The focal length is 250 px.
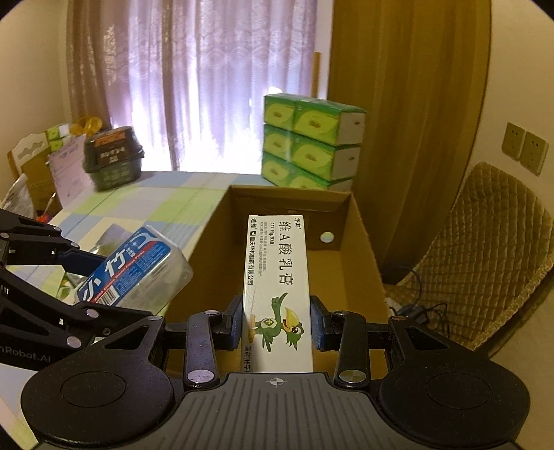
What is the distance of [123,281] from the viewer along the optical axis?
14.3cm

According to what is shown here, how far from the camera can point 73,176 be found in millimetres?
1103

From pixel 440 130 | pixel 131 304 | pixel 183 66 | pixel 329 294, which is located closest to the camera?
pixel 131 304

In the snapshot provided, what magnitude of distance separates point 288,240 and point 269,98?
0.572 metres

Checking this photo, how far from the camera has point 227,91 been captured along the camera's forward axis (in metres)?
1.361

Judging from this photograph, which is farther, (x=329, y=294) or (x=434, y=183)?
(x=434, y=183)

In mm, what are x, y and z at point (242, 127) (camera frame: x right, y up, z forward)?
(-207, 693, 1489)

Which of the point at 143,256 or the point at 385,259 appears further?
the point at 385,259

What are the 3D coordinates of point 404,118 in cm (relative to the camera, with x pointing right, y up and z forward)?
(36.2, 34.3, 61.1)

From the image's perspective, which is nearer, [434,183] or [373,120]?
[373,120]

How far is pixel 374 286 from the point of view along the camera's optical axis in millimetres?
271

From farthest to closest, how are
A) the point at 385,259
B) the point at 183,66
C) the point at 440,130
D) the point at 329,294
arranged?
the point at 183,66 → the point at 385,259 → the point at 440,130 → the point at 329,294

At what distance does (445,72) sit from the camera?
19.64 inches

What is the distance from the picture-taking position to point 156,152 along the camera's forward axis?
1556 millimetres

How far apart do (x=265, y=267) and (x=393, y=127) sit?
68.1 centimetres

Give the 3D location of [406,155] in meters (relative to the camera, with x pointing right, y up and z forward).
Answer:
(0.389, 0.251, 0.677)

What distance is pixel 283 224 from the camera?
16.3cm

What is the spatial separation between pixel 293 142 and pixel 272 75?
97.4cm

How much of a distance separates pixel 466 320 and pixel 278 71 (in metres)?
1.449

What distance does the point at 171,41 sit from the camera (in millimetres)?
1109

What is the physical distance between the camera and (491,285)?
1.467 feet

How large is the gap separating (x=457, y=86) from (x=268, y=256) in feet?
2.592

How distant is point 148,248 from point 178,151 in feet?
5.344
